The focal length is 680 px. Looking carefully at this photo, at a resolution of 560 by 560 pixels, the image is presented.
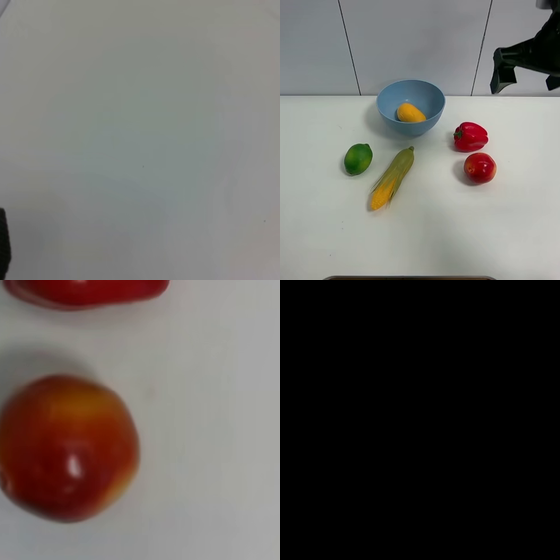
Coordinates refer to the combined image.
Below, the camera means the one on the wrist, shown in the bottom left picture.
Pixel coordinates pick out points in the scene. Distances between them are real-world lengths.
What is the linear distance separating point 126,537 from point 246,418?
9.7cm

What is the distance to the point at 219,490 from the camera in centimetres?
39.6

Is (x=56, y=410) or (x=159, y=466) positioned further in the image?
(x=159, y=466)

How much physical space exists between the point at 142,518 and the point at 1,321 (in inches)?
5.51

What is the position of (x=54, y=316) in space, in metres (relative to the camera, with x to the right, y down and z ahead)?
(-0.049, -0.060, 0.390)

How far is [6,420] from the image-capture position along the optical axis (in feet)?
1.081

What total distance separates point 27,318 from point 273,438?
157mm

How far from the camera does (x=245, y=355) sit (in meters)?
0.396

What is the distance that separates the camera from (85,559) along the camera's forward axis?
39.3cm

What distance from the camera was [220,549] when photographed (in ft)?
1.301

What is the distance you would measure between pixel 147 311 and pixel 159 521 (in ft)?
0.397

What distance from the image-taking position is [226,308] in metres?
0.395

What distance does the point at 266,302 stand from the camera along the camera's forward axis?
1.300ft

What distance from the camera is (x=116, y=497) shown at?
0.344 m

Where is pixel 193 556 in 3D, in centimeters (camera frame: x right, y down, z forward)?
(3.0, 7.7, 39.6)

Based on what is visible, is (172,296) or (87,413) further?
(172,296)

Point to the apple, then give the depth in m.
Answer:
(66, 447), 0.319 m
